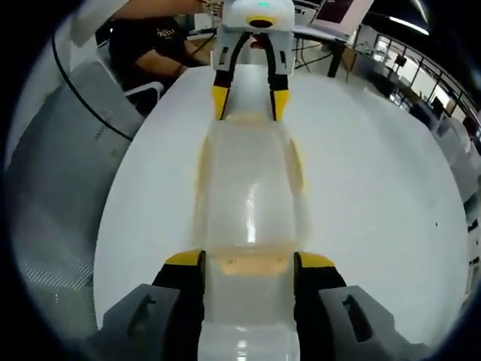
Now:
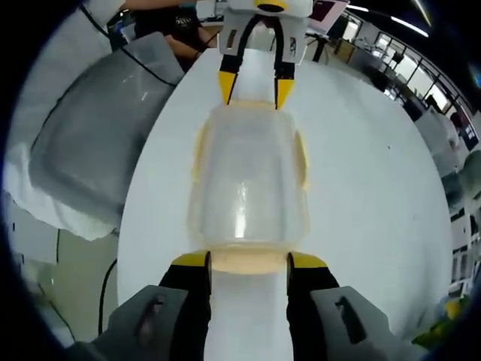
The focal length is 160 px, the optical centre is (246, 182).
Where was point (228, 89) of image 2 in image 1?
moved
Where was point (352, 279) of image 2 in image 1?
out of view
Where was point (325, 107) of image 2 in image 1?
[375, 185]
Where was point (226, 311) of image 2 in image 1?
out of view
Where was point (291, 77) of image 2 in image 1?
moved
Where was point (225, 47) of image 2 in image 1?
moved
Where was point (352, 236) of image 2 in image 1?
out of view
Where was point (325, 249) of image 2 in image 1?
out of view
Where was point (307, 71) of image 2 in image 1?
[334, 98]
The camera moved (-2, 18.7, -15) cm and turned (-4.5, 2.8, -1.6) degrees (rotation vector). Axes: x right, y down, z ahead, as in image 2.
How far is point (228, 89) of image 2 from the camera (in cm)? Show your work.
Same point in image 1: it moved, so can't triangulate
Estimated depth: about 17.0 cm
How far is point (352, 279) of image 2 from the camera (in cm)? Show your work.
Same point in image 1: out of view, so can't triangulate
Estimated depth: about 17.0 cm
